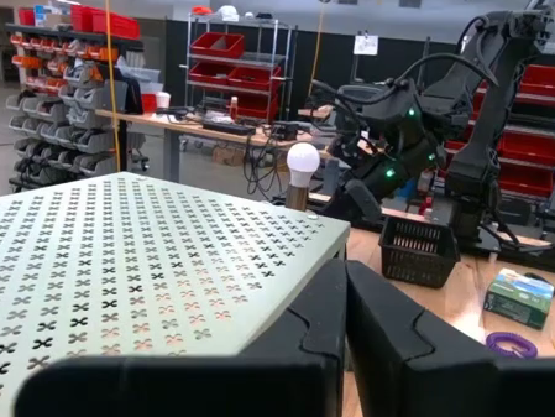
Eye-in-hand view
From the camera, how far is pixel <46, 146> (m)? It's roughly 3.02 meters from the lens.
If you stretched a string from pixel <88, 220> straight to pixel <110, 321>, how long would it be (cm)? It comes to 12 centimeters.
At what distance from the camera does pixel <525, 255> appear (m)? Roughly 0.66 meters.
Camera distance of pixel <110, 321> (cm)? Close to 17 centimeters.
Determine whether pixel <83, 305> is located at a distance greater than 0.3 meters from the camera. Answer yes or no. No
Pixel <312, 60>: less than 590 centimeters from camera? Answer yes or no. Yes
